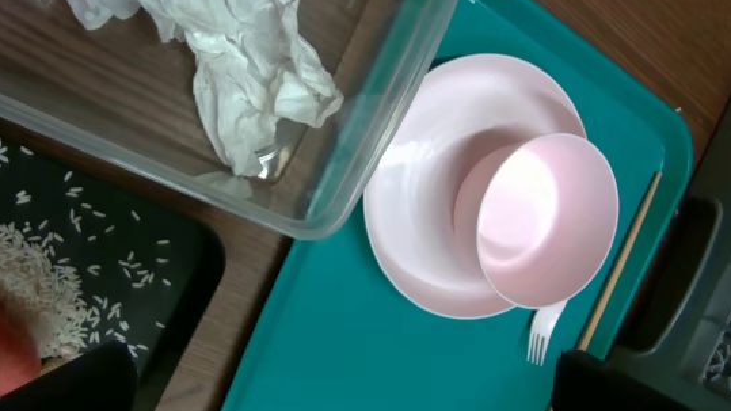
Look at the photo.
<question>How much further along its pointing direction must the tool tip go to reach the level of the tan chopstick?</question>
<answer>28.6 centimetres</answer>
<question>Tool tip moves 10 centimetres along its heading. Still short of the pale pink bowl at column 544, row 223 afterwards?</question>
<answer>yes</answer>
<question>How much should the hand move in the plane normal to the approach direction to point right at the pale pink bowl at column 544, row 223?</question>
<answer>15.6 centimetres right, 8.9 centimetres down</answer>
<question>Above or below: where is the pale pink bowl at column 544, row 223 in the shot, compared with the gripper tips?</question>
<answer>above</answer>
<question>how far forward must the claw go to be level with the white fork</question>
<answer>21.2 centimetres</answer>
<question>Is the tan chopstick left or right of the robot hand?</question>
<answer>right</answer>
